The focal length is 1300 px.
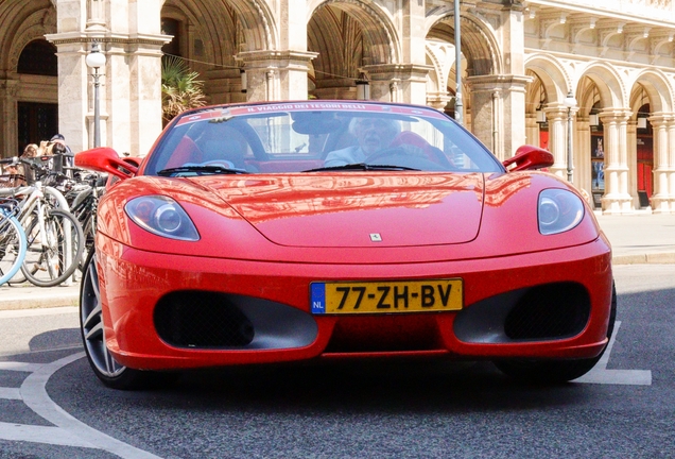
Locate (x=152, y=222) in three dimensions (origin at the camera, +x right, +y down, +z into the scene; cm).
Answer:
(-64, -2, 444)

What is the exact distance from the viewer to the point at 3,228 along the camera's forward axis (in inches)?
382

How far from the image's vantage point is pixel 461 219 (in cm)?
444

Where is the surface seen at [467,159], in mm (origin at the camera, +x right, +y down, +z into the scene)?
(554, -296, 5520)

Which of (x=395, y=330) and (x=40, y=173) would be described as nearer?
(x=395, y=330)

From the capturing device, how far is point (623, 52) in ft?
136

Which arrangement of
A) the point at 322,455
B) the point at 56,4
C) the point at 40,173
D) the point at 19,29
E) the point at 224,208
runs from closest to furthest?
the point at 322,455, the point at 224,208, the point at 40,173, the point at 56,4, the point at 19,29

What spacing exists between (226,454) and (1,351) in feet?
9.97

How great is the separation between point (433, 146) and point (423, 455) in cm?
220

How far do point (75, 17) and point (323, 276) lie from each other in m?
19.4

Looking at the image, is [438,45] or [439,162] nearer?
[439,162]

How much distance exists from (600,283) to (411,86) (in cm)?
2539

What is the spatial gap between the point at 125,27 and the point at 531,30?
17300mm

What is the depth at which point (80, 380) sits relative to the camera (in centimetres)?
520

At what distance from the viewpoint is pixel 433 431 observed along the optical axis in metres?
3.97

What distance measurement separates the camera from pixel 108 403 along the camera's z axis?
15.0 ft

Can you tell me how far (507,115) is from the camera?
109ft

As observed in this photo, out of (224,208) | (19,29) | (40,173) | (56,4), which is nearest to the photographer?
(224,208)

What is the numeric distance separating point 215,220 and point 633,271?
9.38 meters

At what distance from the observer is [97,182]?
34.9 feet

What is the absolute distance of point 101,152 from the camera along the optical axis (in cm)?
559

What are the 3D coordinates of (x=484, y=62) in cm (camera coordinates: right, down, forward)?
(376, -428, 3316)
